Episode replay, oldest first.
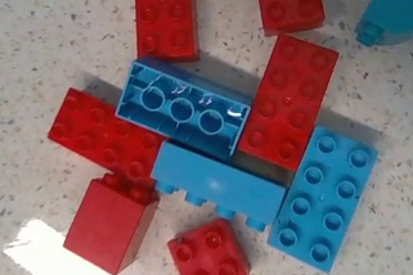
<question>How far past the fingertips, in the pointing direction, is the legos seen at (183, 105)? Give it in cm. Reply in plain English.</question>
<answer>Estimated 16.0 cm.</answer>
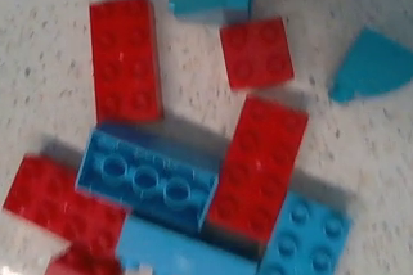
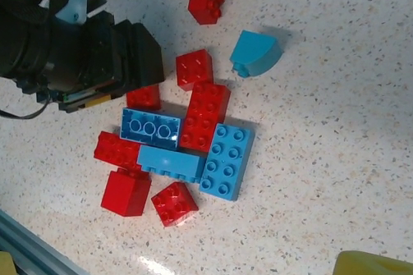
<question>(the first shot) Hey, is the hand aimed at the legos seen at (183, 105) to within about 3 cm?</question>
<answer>Nope.</answer>
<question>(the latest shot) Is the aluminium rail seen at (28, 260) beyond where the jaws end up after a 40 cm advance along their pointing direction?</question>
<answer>Nope.</answer>
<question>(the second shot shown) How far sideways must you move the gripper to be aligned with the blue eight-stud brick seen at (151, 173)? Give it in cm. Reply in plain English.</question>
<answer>Approximately 0.9 cm to the left.</answer>
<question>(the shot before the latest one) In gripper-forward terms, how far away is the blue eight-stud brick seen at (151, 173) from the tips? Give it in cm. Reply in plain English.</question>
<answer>That'd be 12.8 cm.</answer>
